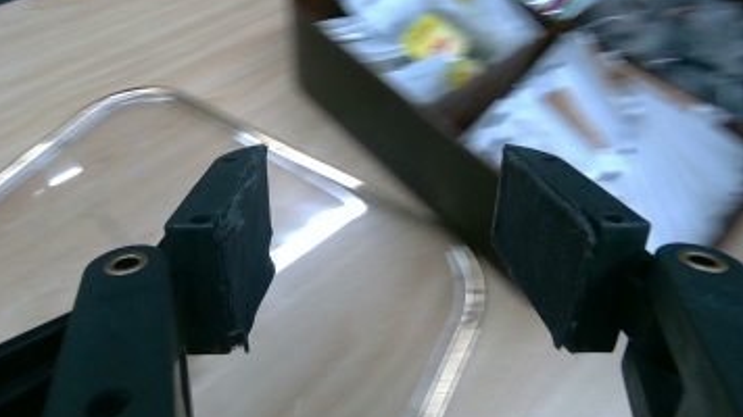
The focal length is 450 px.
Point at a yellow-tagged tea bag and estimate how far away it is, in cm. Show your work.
Position in the image: (430, 38)
Edges: (403, 38), (459, 33)
Size in pixels = √((459 − 403)² + (38 − 33)²) = 56 px
Physical size ≈ 3.3 cm
Distance from the camera = focal length × physical size / size in pixels = 450 × 3.3 / 56 = 26.5 cm
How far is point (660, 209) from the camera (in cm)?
19.4
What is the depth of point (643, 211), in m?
0.197
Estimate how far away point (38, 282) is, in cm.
21.2
